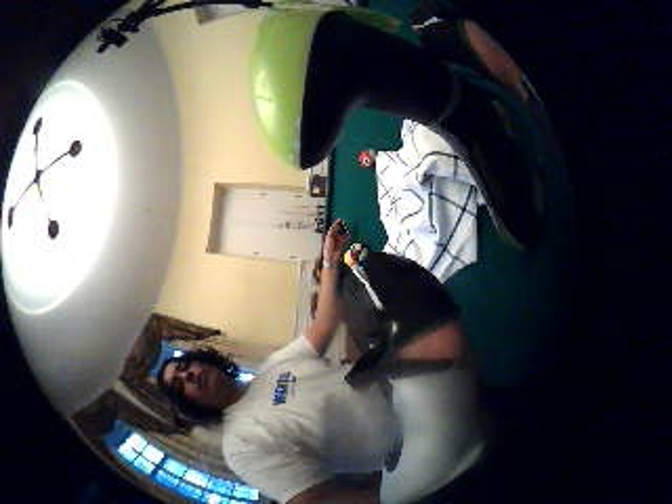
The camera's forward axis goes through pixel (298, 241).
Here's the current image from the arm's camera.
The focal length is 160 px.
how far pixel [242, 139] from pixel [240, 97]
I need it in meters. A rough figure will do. The distance is about 1.06 m.
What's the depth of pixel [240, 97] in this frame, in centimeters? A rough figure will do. Roughly 258 cm.
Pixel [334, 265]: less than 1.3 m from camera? yes
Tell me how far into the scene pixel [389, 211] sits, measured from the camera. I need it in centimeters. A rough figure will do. About 31 cm.
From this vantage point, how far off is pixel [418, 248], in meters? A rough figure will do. Maybe 0.20 m.
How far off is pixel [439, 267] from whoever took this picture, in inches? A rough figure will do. Close to 7 in.
